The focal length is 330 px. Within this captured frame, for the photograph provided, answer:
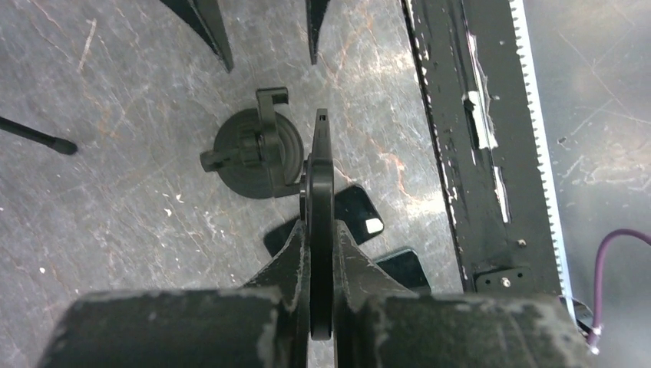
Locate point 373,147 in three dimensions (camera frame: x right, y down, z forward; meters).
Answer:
(0.053, -0.047, 0.412)

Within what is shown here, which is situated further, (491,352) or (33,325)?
(33,325)

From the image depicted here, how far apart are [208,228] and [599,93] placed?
19.98 inches

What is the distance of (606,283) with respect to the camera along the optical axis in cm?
41.8

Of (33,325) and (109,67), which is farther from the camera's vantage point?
(33,325)

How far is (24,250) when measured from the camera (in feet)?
1.49

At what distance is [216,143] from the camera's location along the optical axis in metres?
0.42

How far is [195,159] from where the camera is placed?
42.5 centimetres

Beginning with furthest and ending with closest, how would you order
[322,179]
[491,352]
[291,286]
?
[322,179], [291,286], [491,352]

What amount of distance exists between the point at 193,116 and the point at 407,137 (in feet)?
0.88

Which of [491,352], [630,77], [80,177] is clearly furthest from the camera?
[80,177]

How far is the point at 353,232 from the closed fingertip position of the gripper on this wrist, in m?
0.27

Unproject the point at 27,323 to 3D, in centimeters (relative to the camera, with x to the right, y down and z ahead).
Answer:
(-42.9, 19.5, 46.6)

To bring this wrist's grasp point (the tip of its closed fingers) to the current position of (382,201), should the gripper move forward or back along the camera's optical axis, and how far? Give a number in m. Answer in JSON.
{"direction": "forward", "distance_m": 0.270}

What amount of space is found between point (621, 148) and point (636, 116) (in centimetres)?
3.9

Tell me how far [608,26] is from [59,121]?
680 mm

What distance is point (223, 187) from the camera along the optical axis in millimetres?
427

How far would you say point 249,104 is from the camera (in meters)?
0.41

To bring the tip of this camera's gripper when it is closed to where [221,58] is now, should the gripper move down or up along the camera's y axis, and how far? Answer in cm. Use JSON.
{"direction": "up", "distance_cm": 11.4}

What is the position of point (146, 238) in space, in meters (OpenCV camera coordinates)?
(-0.247, 0.072, 0.442)

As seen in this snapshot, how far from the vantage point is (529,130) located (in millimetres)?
397

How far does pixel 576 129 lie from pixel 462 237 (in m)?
0.18

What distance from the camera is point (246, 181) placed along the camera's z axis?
41.2 cm

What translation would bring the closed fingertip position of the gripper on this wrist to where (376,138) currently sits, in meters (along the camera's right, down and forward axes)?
(0.058, -0.076, 0.261)

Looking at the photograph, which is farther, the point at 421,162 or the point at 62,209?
the point at 62,209

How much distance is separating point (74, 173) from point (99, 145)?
54 mm

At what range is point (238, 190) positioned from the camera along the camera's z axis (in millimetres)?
420
